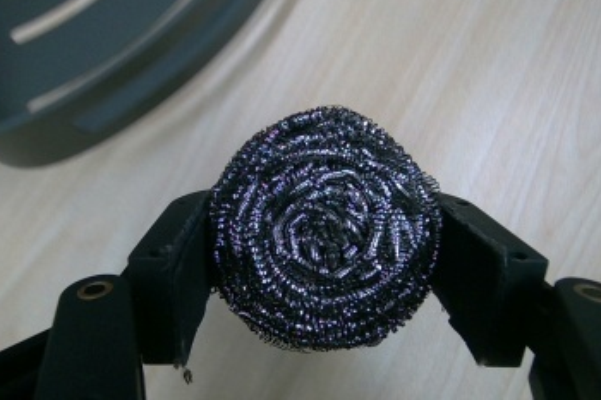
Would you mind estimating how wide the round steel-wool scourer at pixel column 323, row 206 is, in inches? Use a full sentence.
The physical width of the round steel-wool scourer at pixel column 323, row 206 comes out to 1.8 in.
